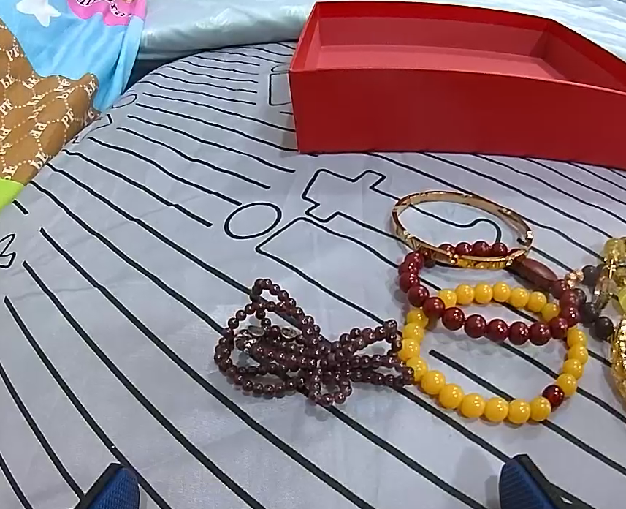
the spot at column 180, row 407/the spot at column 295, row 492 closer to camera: The spot at column 295, row 492.
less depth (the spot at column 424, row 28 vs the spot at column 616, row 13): The spot at column 424, row 28.
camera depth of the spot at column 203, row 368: 14.6 cm.
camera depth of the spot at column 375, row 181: 22.1 cm.
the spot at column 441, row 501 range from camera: 10.5 cm.
